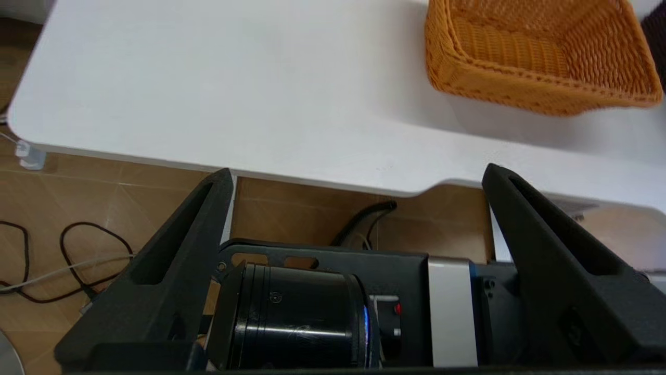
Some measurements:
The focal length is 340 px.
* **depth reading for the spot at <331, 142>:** 14.8 in
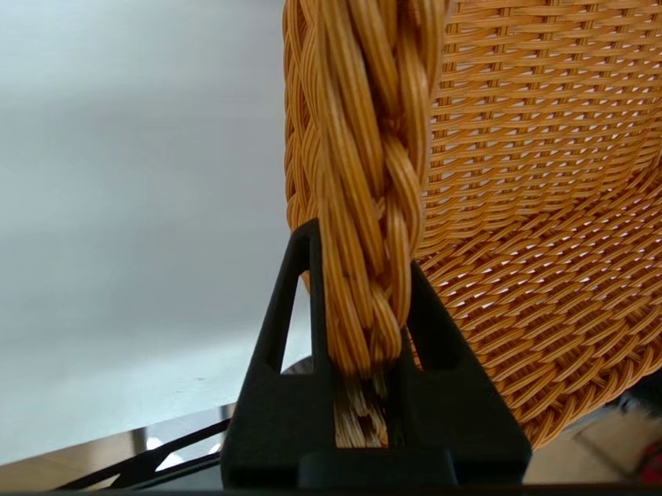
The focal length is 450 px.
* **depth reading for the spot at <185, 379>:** 11.1 in
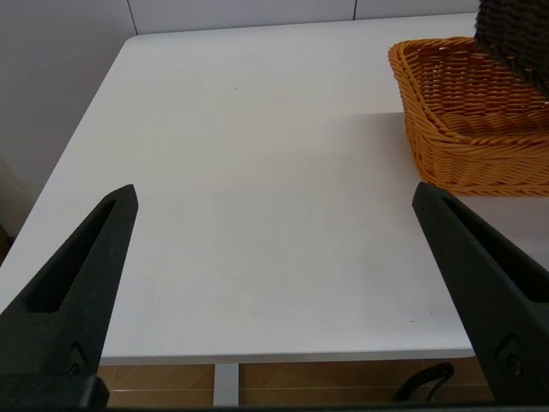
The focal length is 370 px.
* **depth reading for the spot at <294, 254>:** 13.2 in
